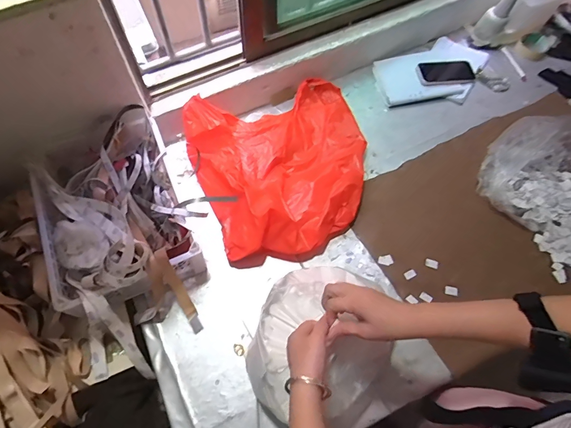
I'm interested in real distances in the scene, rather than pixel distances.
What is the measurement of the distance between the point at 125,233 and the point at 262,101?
548 mm

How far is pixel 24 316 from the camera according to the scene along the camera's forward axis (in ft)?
2.119

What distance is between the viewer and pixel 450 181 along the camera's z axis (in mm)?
929

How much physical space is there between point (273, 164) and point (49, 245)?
534mm

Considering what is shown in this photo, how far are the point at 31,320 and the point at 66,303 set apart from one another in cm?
11.8

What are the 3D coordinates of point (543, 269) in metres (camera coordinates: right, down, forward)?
(0.558, 0.121, 0.840)

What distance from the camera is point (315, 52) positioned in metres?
0.958

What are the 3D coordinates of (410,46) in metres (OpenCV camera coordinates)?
(0.380, -0.518, 1.146)

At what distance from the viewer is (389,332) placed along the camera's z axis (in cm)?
49.8

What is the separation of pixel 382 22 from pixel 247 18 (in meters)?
0.402

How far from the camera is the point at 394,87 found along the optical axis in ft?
3.406

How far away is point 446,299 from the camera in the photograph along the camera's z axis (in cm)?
80.6

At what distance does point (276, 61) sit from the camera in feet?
3.077

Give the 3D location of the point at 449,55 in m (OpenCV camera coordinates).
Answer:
(0.466, -0.457, 1.077)

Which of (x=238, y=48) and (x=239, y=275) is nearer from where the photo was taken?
(x=239, y=275)

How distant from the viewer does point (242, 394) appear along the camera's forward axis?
0.695 m

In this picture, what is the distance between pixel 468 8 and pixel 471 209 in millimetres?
647

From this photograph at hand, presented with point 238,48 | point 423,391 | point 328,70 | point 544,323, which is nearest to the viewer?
point 544,323

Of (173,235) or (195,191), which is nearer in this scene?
(173,235)

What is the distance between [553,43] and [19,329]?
60.99 inches

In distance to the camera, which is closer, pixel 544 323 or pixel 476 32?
pixel 544 323

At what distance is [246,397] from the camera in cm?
69.6

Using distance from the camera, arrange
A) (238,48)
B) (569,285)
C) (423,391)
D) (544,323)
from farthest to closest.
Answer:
(238,48) → (569,285) → (423,391) → (544,323)
